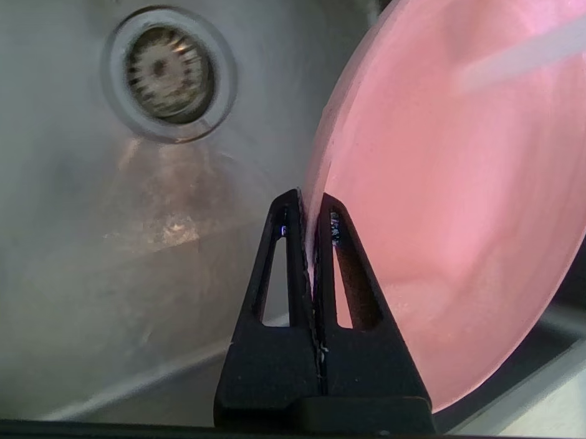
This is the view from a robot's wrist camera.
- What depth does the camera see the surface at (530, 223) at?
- Its depth is about 21.8cm.
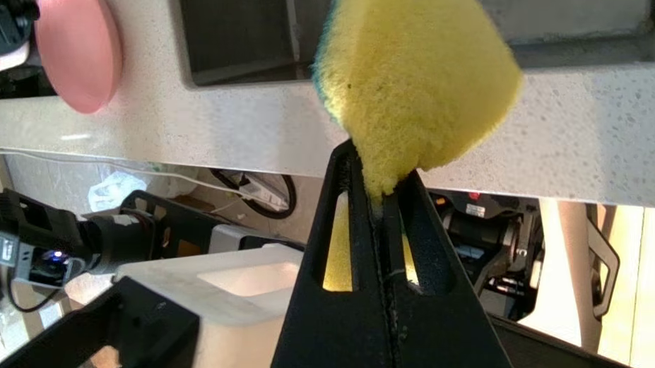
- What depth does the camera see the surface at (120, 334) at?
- Its depth is about 33.3cm.
